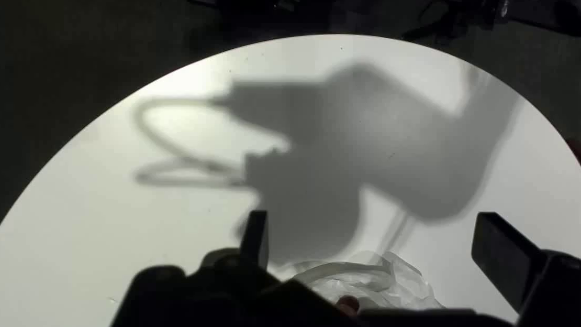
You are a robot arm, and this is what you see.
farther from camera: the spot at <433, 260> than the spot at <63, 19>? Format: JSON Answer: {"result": false}
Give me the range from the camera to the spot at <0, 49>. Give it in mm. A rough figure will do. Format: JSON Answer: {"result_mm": 1217}
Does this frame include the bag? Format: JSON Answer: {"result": true}
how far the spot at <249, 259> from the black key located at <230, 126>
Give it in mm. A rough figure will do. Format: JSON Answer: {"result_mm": null}
